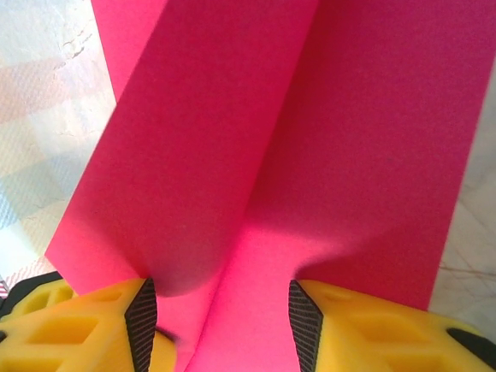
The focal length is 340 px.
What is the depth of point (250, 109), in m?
0.068
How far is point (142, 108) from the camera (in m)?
0.070
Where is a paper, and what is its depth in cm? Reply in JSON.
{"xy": [346, 204], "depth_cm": 7.0}
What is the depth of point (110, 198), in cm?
8.2
